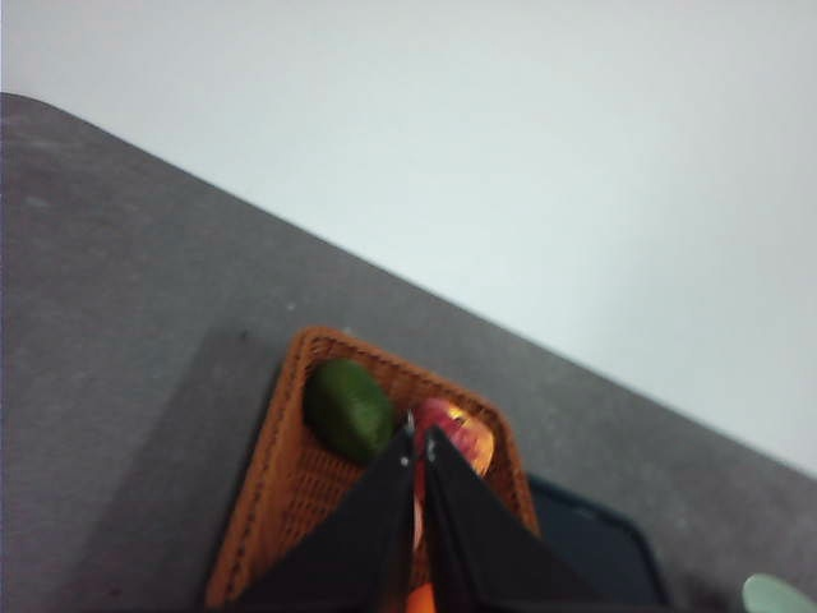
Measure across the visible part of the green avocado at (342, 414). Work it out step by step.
Physical span ≈ 5.7 cm
Edges: (318, 436), (378, 384)
Apparent span = √((378 − 318)² + (436 − 384)²) = 79 px
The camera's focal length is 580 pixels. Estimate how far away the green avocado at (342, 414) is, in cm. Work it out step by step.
Depth = focal length × physical span / apparent span = 580 × 5.7 / 79 = 41.8 cm
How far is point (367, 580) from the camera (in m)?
0.073
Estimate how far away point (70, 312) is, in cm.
42.8
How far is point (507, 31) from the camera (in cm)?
64.7
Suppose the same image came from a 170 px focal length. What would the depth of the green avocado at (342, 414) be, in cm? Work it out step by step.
Depth = focal length × physical span / apparent span = 170 × 5.7 / 79 = 12.3 cm
